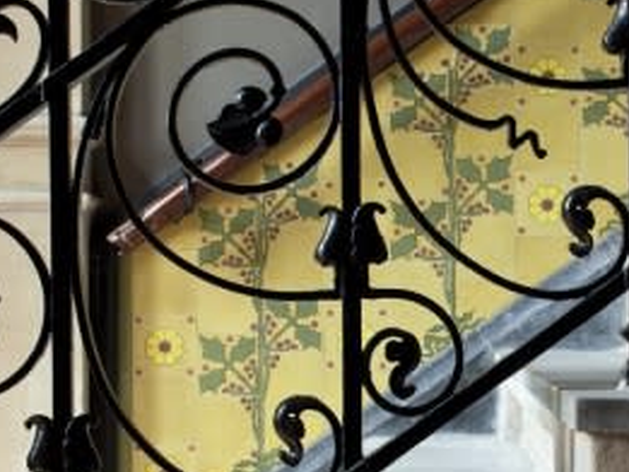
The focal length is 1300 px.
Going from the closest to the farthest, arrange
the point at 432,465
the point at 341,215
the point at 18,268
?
the point at 341,215 < the point at 432,465 < the point at 18,268

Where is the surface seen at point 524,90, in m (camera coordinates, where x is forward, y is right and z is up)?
(2.84, 0.46, 0.32)

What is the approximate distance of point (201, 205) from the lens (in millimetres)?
2884

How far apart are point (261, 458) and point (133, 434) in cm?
163

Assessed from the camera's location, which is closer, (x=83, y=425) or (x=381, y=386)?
(x=83, y=425)

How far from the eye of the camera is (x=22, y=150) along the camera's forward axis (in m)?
2.78

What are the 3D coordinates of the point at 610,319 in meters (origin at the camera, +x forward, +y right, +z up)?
(2.48, 0.57, -0.16)

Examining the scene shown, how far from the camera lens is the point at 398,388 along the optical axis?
1189 millimetres

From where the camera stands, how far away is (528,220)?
280 cm

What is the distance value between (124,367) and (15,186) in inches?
17.3

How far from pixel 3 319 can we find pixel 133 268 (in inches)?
11.4

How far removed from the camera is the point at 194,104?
2.93 metres

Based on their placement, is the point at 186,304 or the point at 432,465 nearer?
the point at 432,465

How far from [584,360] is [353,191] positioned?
3.19 feet

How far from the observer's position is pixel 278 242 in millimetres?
2855

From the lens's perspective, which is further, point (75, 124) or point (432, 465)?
point (75, 124)

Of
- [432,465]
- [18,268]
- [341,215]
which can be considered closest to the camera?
[341,215]

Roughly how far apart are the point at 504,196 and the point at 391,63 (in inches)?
14.9

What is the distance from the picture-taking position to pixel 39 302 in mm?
2756

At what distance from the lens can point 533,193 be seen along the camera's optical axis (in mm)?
2802

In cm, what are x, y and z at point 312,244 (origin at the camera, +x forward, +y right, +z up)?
(284, 0, -2)

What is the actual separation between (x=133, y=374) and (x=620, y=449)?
6.20 ft

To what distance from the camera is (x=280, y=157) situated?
2.90 meters
